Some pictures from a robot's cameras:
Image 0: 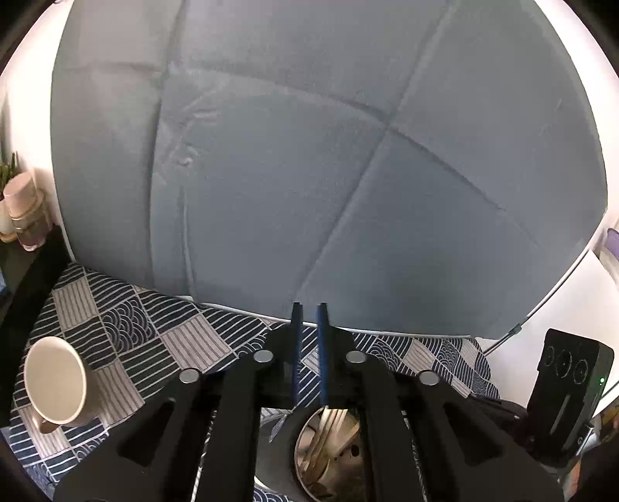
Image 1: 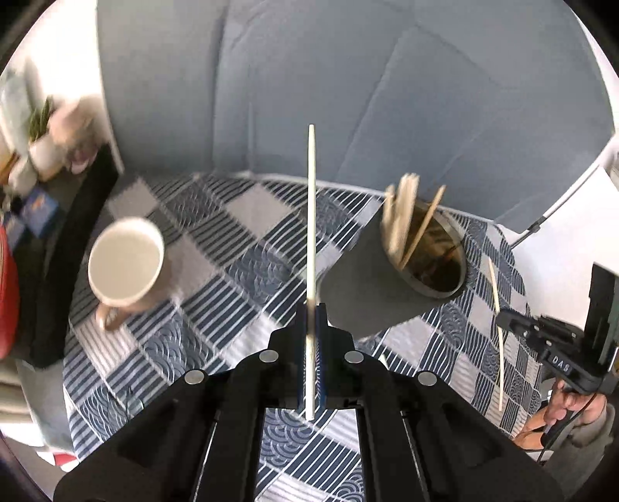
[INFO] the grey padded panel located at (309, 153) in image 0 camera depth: 7.7 inches
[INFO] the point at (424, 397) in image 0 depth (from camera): 2.2 inches
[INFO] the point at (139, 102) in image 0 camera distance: 5.6 inches
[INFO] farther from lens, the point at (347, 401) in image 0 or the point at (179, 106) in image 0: the point at (179, 106) in image 0
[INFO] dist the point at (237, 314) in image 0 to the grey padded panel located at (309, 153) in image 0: 10.4 inches
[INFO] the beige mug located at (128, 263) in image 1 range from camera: 8.4 inches
